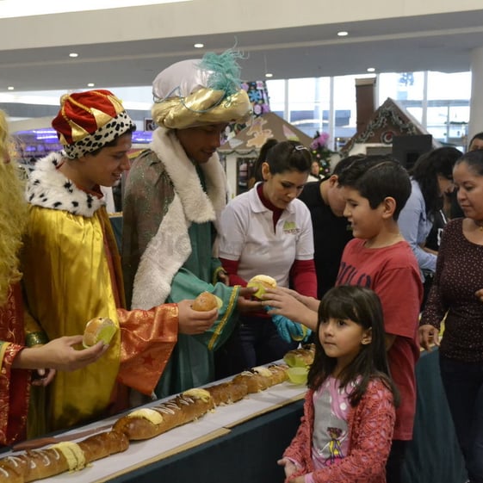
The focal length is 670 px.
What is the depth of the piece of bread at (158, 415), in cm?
199.7
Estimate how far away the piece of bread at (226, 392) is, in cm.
225.8
